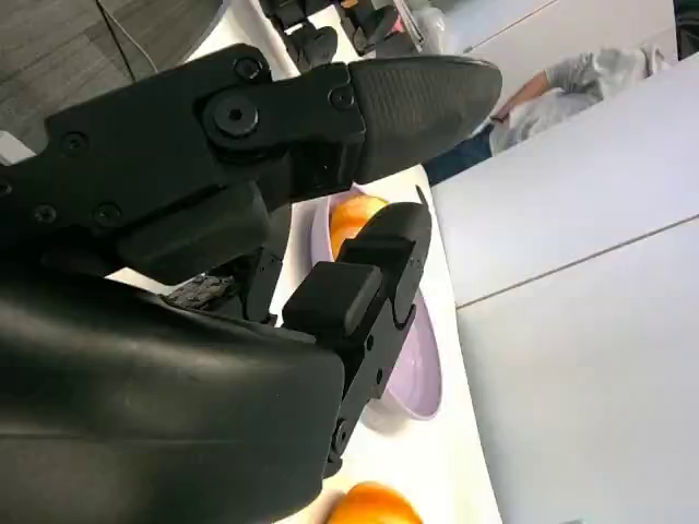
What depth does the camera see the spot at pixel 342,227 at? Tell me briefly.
From where the picture was taken, the spot at pixel 342,227 is about 32.1 cm away.
